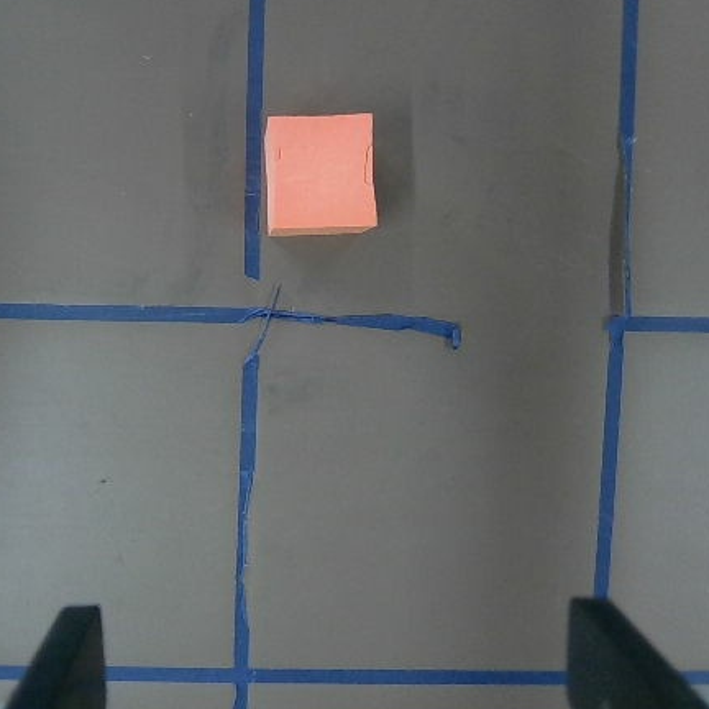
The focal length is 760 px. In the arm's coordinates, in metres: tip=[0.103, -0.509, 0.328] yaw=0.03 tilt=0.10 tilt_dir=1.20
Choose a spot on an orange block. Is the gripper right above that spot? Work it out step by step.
Orange block: at (320, 155)
Spot straight below the gripper: (277, 430)
Offset right in the image ≈ 0.026 m
Offset up in the image ≈ 0.161 m
Image right, in the arm's axes = (cos(yaw), sin(yaw)) = (cos(0.03), sin(0.03)) = (1.000, 0.030)
Image up, in the arm's axes = (-sin(yaw), cos(yaw)) = (-0.030, 1.000)
Move = offset right × image right + offset up × image up = 0.026 × (1.000, 0.030) + 0.161 × (-0.030, 1.000) = (0.021, 0.162) m
Goal = tip + move = (0.103, -0.509) + (0.021, 0.162) = (0.124, -0.347) m
Distance to move = √(0.021² + 0.162²) = 0.163 m
Lined up (within 0.02 m)? 0.163 ≥ 0.02, so no
